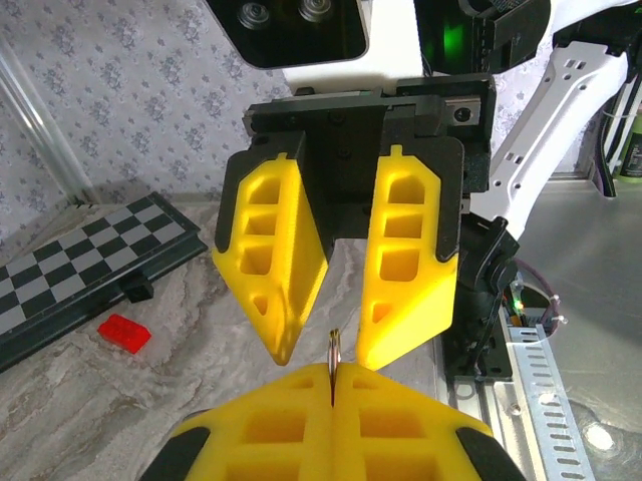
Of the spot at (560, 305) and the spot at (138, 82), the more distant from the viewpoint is the spot at (138, 82).
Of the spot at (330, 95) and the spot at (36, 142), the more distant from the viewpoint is the spot at (36, 142).
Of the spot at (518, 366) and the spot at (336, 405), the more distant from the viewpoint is the spot at (518, 366).
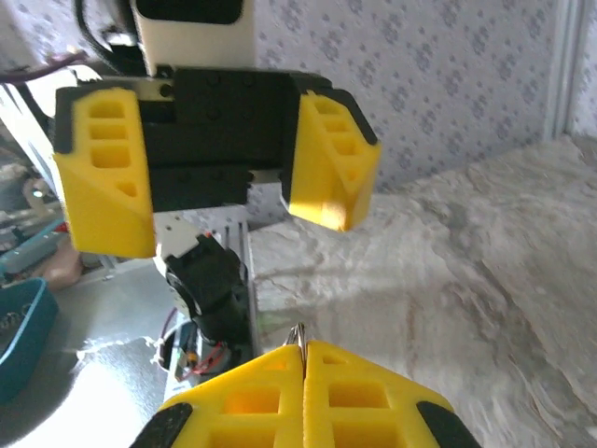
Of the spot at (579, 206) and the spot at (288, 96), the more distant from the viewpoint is the spot at (579, 206).
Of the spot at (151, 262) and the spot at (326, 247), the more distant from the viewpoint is the spot at (151, 262).
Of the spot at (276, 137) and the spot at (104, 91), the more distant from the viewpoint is the spot at (276, 137).
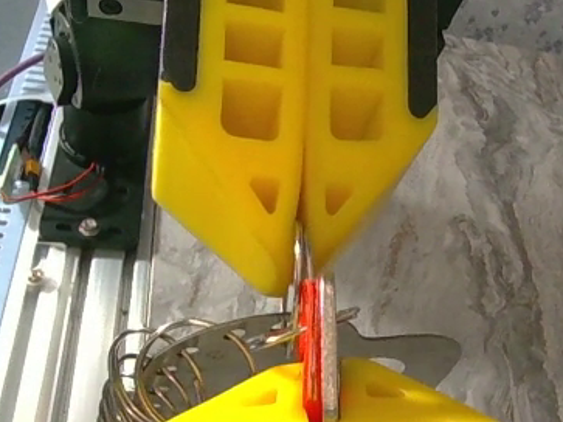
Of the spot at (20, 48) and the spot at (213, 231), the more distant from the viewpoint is the spot at (20, 48).
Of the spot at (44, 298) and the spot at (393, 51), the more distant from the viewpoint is the spot at (44, 298).
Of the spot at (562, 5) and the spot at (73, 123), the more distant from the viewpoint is the spot at (562, 5).
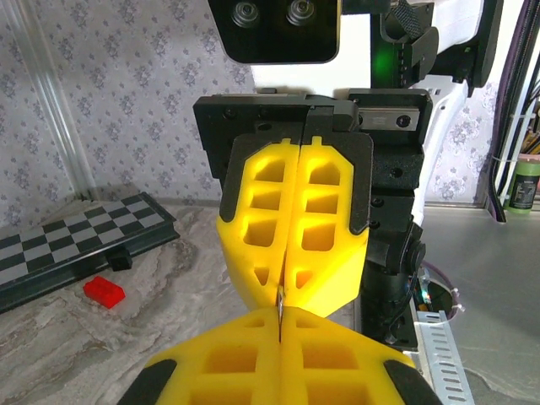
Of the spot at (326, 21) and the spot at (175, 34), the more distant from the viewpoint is the spot at (175, 34).
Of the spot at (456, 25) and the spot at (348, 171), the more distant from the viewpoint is the spot at (456, 25).
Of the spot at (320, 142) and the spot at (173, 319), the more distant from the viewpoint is the spot at (173, 319).
